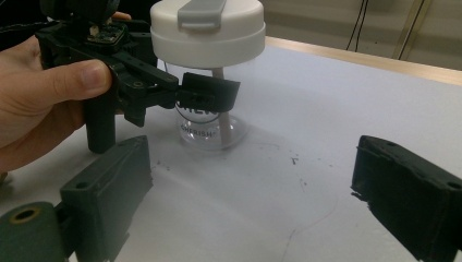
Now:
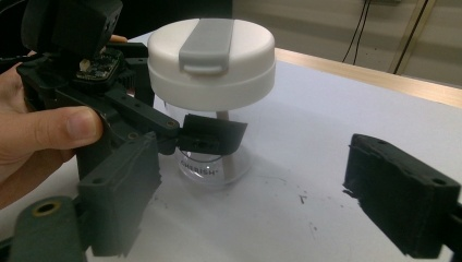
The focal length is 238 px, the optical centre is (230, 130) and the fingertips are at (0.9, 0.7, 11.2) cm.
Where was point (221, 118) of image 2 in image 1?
[216, 76]
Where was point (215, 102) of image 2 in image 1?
[210, 57]
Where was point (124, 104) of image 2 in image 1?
[130, 63]
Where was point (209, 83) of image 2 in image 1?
[204, 40]
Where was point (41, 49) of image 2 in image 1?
[57, 14]
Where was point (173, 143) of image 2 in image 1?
[173, 96]
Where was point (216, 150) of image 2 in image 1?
[211, 103]
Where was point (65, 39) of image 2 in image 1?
[78, 4]
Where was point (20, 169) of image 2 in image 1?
[41, 123]
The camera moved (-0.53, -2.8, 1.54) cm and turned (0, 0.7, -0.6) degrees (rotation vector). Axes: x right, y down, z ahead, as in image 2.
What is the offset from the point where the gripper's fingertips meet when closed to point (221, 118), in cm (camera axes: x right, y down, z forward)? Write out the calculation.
Same point in image 1: (216, 76)
Lens distortion: small
Without the rotation = (216, 76) rotated by (0, -0.7, 0.6) degrees = (214, 76)
Parallax in y = 76 − 118 = -42 px
Pixels from centre = 76 − 130 = -54 px
Depth = (focal length × move down − pixels from centre × move ahead) ÷ parallax = (238 × (-2.8) − (-54) × 1.54) ÷ (-42) = (-666.4 − (-83.16)) ÷ (-42) = -583.24 ÷ (-42) = 13.9 cm
Right of the camera = (x − centre x) × depth ÷ focal length = (221 − 230) × 13.9 ÷ 238 = -0.5 cm
Down from the camera = (y − centre y) × depth ÷ focal length = (118 − 130) × 13.9 ÷ 238 = -0.7 cm
From the fingertips = (right, down, depth) − fingertips = (-0.5, -0.7, 13.9) − (0.9, 0.7, 11.2) = (-1.4, -1.4, 2.7) cm
Between the fingers? no
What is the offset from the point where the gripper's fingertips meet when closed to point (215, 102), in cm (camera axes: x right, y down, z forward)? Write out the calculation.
Same point in image 1: (210, 57)
Lens distortion: small
Without the rotation = (210, 57) rotated by (0, -0.7, 0.6) degrees = (208, 57)
Parallax in y = 57 − 102 = -45 px
Pixels from centre = 57 − 130 = -73 px
Depth = (focal length × move down − pixels from centre × move ahead) ÷ parallax = (238 × (-2.8) − (-73) × 1.54) ÷ (-45) = (-666.4 − (-112.42)) ÷ (-45) = -553.98 ÷ (-45) = 12.3 cm
Right of the camera = (x − centre x) × depth ÷ focal length = (215 − 230) × 12.3 ÷ 238 = -0.8 cm
Down from the camera = (y − centre y) × depth ÷ focal length = (102 − 130) × 12.3 ÷ 238 = -1.4 cm
From the fingertips = (right, down, depth) − fingertips = (-0.8, -1.4, 12.3) − (0.9, 0.7, 11.2) = (-1.7, -2.1, 1.1) cm
Between the fingers? no
